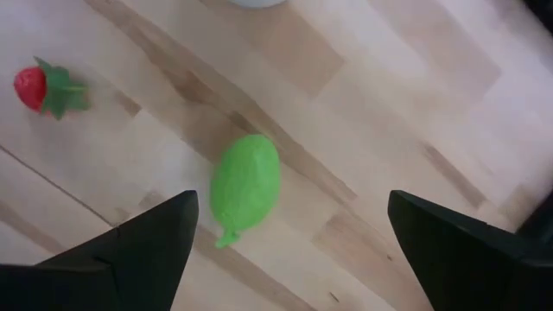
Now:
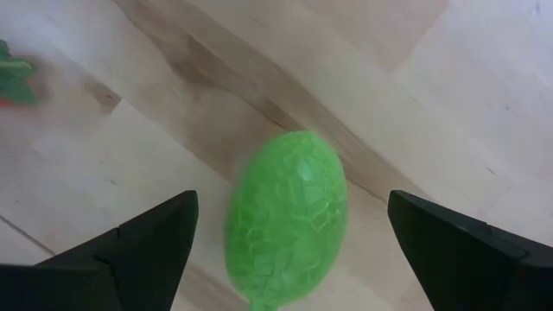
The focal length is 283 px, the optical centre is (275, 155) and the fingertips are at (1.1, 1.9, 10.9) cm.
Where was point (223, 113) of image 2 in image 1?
[208, 120]
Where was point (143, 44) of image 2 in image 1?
[157, 74]
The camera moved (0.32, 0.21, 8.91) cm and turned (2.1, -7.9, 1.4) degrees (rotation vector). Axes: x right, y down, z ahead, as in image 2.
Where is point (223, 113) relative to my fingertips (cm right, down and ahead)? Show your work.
Match in image 1: (208, 120)
Lens distortion: small
With the camera's turn undone = (208, 120) rotated by (-2.1, 7.9, -1.4) degrees = (248, 132)
Shift in x = 248 - 223 = 25 px
Pixels from centre = 248 - 275 = -27 px
Depth = (focal length * move right - pixels from centre * move ahead) / shift = (283 * 0.32 - (-27) * 8.91) / 25 = (90.56 - (-240.57)) / 25 = 331.13 / 25 = 13.2 cm
Right of the camera = (x - centre x) * depth / focal length = (223 - 275) * 13.2 / 283 = -2.4 cm
Down from the camera = (y - centre y) * depth / focal length = (113 - 155) * 13.2 / 283 = -2.0 cm
Offset = (right, down, depth) - fingertips = (-2.4, -2.0, 13.2) - (1.1, 1.9, 10.9) = (-3.5, -3.9, 2.3) cm
Would closing now pinch that exact spot? no
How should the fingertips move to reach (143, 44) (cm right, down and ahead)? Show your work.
Match in image 1: (157, 74)
Lens distortion: small
With the camera's turn undone = (157, 74) rotated by (-2.1, 7.9, -1.4) degrees = (200, 91)
Shift in x = 200 - 143 = 57 px
Pixels from centre = 200 - 275 = -75 px
Depth = (focal length * move right - pixels from centre * move ahead) / shift = (283 * 0.32 - (-75) * 8.91) / 57 = (90.56 - (-668.25)) / 57 = 758.81 / 57 = 13.3 cm
Right of the camera = (x - centre x) * depth / focal length = (143 - 275) * 13.3 / 283 = -6.2 cm
Down from the camera = (y - centre y) * depth / focal length = (44 - 155) * 13.3 / 283 = -5.2 cm
Offset = (right, down, depth) - fingertips = (-6.2, -5.2, 13.3) - (1.1, 1.9, 10.9) = (-7.3, -7.1, 2.4) cm
Would closing now pinch that exact spot? no
